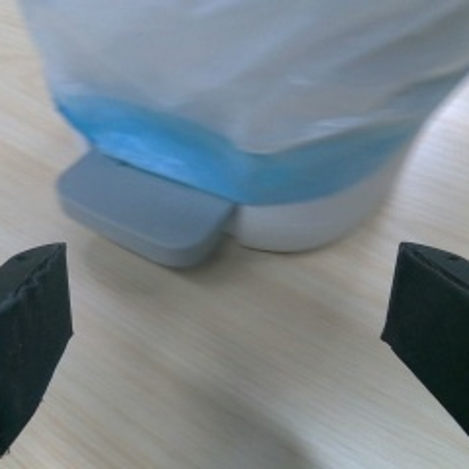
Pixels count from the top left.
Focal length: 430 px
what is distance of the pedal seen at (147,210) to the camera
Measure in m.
0.160 meters
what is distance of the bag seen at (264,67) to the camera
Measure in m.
0.118 meters
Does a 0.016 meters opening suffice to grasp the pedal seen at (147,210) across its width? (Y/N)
N
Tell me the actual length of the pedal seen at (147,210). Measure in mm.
68 millimeters
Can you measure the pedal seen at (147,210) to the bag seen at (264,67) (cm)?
6.7 centimeters
